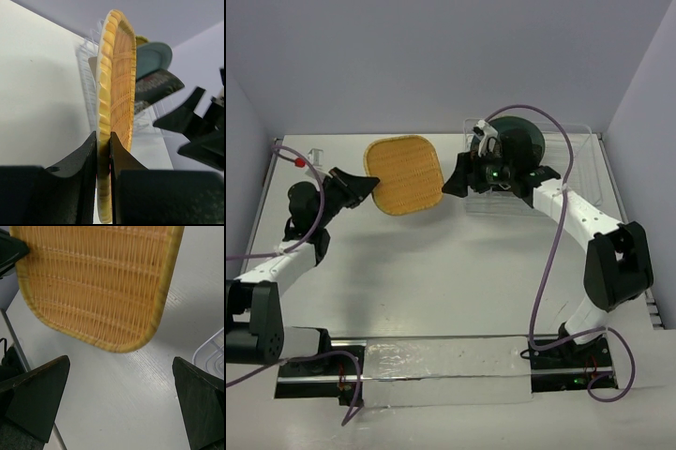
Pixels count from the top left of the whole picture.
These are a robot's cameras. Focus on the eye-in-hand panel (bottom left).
- Is the spot at pixel (72, 352) nearer the camera than the rounded-square orange woven plate at pixel (99, 282) is? Write 1 for yes and 0 for no.
- 0
- What's the distance to the spot at pixel (41, 314) from the camera position? Measure in m. Answer in a sentence.
- The range from the camera to the spot at pixel (41, 314) is 0.258 metres.
- Of the two, the spot at pixel (49, 254) and the spot at pixel (56, 356), which is closest to the camera? Answer in a sentence.
- Between the spot at pixel (49, 254) and the spot at pixel (56, 356), the one more in the foreground is the spot at pixel (49, 254).
- The rounded-square orange woven plate at pixel (99, 282) is how far from the spot at pixel (108, 345)? Measure in m. Answer in a sentence.
- From the spot at pixel (108, 345) to the rounded-square orange woven plate at pixel (99, 282) it is 0.072 metres.
- I'd like the distance from the camera to the spot at pixel (72, 338). Measure in m. Answer in a sentence.
- The spot at pixel (72, 338) lies at roughly 0.473 metres from the camera.
- Looking at this photo, what's the depth of the spot at pixel (217, 283)? Measure in m. Answer in a sentence.
- The range from the camera to the spot at pixel (217, 283) is 0.290 metres.
